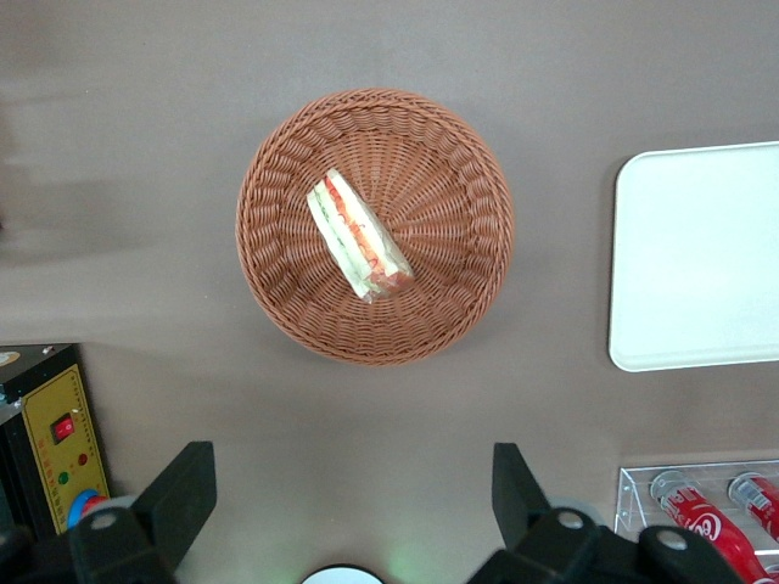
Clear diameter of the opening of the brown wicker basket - 0.273 metres
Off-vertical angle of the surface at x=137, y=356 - 90°
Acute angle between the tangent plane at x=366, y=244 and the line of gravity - 48°
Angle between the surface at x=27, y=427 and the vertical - 1°
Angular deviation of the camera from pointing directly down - 15°
